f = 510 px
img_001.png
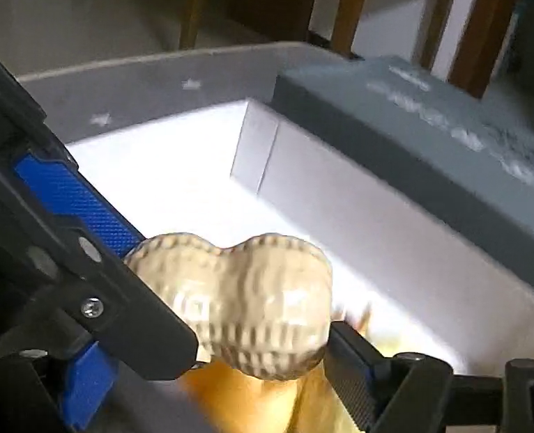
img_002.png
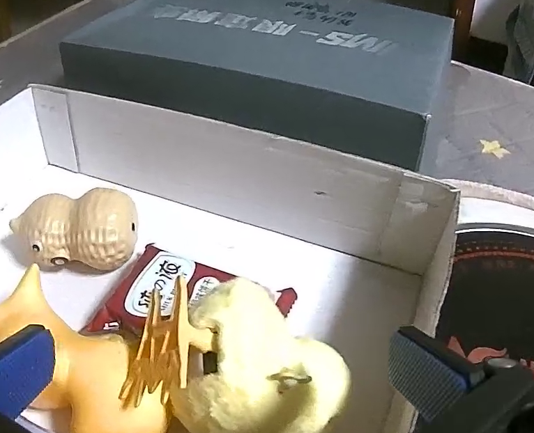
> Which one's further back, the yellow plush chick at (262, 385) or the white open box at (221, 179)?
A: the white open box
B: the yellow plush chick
A: the white open box
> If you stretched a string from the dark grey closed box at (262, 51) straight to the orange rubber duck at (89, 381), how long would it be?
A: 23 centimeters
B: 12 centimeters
A: 23 centimeters
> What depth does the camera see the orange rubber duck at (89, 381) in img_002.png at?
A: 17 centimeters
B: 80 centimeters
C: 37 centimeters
A: 17 centimeters
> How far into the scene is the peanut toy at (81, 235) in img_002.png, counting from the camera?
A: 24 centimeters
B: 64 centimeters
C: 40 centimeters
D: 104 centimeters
A: 24 centimeters
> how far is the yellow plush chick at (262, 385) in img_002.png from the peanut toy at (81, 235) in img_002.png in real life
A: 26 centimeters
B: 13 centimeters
B: 13 centimeters
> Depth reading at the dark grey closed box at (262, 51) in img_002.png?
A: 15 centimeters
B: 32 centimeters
B: 32 centimeters
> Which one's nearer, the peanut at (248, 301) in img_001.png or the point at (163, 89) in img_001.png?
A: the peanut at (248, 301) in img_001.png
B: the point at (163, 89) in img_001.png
A: the peanut at (248, 301) in img_001.png
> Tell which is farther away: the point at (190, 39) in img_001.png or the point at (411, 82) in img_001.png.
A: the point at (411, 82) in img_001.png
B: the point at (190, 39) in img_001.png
B: the point at (190, 39) in img_001.png
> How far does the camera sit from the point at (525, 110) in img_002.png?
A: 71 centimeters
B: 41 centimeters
B: 41 centimeters
